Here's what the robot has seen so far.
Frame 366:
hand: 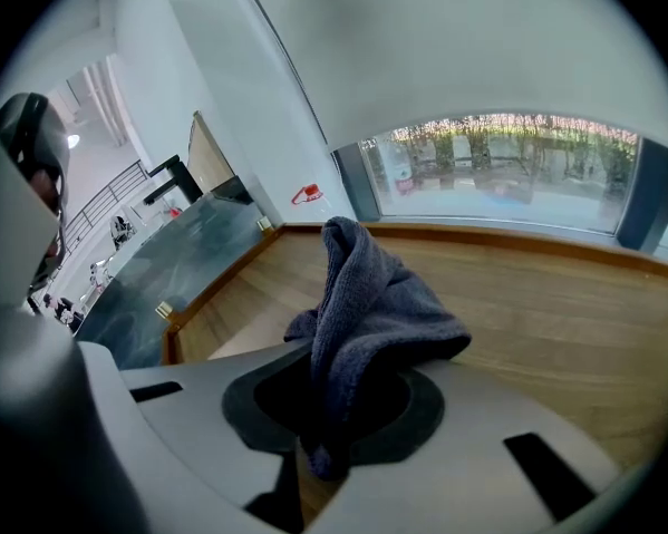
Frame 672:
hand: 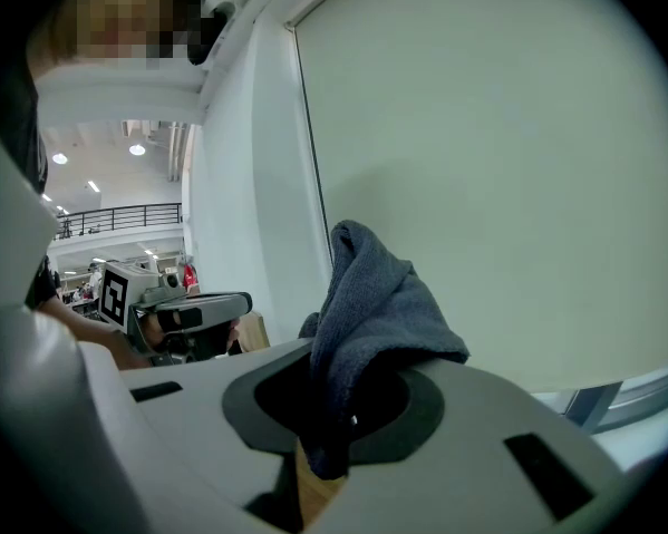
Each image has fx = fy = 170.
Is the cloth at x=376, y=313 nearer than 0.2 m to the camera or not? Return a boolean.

true

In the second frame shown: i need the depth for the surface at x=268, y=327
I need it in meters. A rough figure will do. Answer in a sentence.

The distance between the lens and the surface at x=268, y=327 is 0.49 m.

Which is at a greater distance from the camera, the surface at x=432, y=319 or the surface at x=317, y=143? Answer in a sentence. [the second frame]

From the camera's viewpoint, the farther of the surface at x=432, y=319 and the surface at x=317, y=143 is the surface at x=317, y=143.

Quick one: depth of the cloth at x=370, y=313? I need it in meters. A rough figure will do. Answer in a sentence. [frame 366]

The estimated depth of the cloth at x=370, y=313 from the camera is 0.09 m.

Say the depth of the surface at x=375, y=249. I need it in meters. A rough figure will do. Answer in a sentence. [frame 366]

The depth of the surface at x=375, y=249 is 0.10 m.

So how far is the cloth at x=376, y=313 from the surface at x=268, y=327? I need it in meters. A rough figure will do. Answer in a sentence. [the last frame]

Taking depth into account, the cloth at x=376, y=313 and the surface at x=268, y=327 are 0.49 m apart.

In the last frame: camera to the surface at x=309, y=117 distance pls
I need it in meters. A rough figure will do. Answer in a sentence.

The distance between the lens and the surface at x=309, y=117 is 0.52 m.

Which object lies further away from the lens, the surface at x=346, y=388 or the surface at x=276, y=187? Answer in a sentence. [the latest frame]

Comparing the surface at x=276, y=187 and the surface at x=346, y=388, the more distant object is the surface at x=276, y=187.

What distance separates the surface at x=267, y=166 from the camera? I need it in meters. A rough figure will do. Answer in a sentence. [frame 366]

The surface at x=267, y=166 lies at roughly 0.32 m from the camera.

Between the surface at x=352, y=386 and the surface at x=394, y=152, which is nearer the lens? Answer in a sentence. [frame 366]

Of the surface at x=394, y=152 and the surface at x=352, y=386, the lower depth value goes to the surface at x=352, y=386.

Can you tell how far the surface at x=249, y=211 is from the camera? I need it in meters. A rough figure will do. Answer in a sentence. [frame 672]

The surface at x=249, y=211 appears at a camera distance of 0.46 m.

